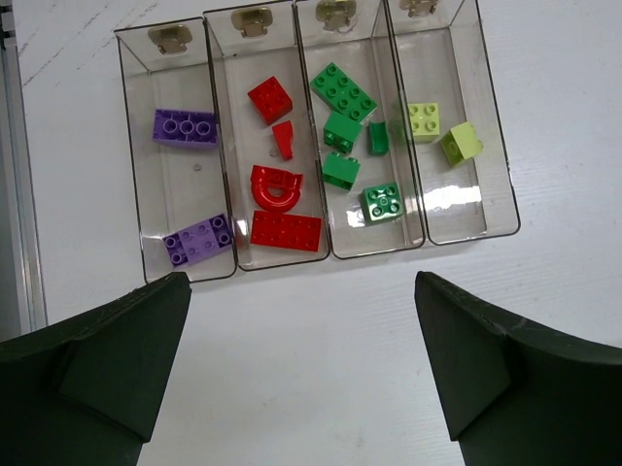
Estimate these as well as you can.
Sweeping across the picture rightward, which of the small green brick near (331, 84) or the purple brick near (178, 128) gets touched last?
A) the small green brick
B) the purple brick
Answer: A) the small green brick
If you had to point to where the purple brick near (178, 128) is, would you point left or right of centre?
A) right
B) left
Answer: B) left
